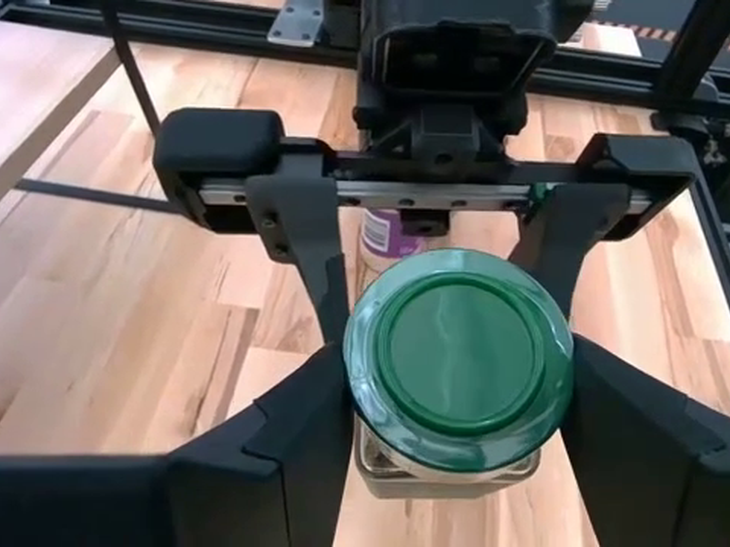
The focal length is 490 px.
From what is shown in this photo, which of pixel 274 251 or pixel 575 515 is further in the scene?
pixel 575 515

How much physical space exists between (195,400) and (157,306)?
8.2 cm

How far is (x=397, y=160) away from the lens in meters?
0.173

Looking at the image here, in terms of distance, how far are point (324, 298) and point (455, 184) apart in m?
0.067

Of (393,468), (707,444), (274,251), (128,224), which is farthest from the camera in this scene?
(128,224)

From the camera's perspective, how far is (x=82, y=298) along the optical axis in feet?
1.210

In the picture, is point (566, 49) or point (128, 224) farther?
point (566, 49)

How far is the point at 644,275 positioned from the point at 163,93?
489 millimetres

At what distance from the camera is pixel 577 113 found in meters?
0.520

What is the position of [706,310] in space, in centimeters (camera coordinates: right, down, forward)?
(27.3, 3.0, 36.9)

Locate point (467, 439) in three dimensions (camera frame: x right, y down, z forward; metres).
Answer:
(0.018, 0.029, 0.084)

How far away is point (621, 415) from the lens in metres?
0.069

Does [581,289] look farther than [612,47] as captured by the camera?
No

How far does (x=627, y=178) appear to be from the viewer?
0.169 m

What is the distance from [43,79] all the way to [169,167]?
0.575ft

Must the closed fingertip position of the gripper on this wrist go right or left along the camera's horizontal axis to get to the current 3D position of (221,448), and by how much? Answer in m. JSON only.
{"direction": "left", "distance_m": 0.037}

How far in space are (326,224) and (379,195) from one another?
0.030 meters

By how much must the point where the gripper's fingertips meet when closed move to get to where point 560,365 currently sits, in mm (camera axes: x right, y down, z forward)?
(16, -3, -21)

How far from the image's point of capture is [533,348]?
0.089 metres

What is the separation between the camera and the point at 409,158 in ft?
0.566

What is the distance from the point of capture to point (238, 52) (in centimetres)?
56.0

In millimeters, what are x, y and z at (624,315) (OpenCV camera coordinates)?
(202, 32, 365)

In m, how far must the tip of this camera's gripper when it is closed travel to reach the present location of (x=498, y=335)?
0.021

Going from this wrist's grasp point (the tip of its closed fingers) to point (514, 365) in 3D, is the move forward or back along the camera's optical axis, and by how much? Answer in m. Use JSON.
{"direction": "back", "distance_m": 0.021}

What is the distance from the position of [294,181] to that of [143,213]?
1.004 ft

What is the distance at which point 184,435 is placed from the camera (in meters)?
0.310

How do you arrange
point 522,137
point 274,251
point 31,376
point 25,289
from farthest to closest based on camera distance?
point 522,137
point 25,289
point 31,376
point 274,251
